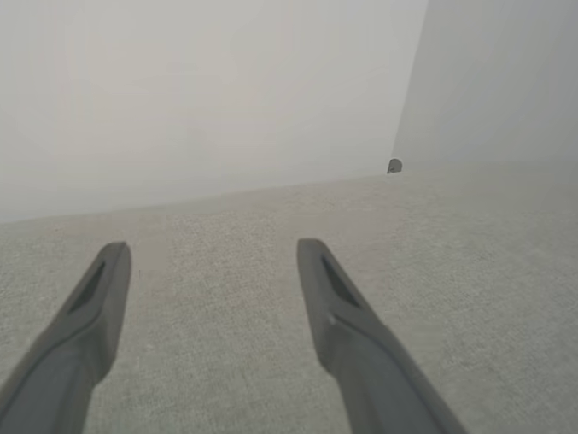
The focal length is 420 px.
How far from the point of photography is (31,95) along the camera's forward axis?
1.434 feet

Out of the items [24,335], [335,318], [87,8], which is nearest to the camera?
[335,318]

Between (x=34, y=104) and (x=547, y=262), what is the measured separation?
519mm

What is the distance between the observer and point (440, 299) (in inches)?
10.91

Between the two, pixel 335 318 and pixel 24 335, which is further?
pixel 24 335

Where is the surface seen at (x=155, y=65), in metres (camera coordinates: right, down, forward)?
(-0.164, -0.189, 0.489)

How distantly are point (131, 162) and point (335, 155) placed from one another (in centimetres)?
32.7

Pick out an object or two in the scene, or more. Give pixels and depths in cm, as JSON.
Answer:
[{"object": "pale wall", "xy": [59, 41], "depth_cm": 42.3}]

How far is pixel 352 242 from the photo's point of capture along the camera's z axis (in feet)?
1.060

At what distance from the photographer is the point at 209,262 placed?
0.942 ft

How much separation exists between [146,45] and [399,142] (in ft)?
1.435

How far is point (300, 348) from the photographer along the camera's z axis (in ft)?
0.758

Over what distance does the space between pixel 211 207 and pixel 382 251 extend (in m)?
0.141

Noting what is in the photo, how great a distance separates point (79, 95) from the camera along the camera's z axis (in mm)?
463

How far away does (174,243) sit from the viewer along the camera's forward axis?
0.304m

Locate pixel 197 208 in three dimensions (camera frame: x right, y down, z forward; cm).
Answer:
(-7.7, -0.7, 35.0)

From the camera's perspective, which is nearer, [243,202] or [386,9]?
[243,202]

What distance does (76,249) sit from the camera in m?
0.289
